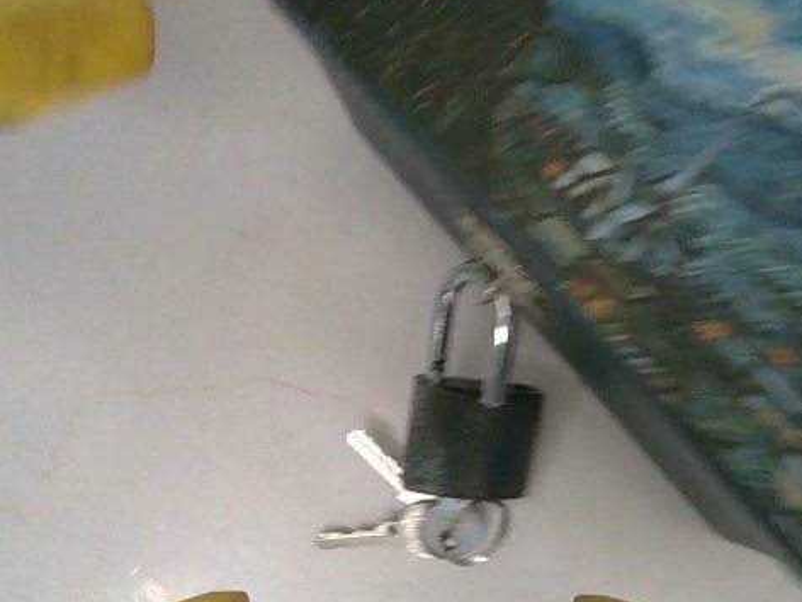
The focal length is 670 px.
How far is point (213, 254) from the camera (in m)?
0.201
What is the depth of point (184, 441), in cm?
19.7
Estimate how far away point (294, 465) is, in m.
0.189
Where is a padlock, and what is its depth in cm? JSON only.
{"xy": [471, 434], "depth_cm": 16.0}
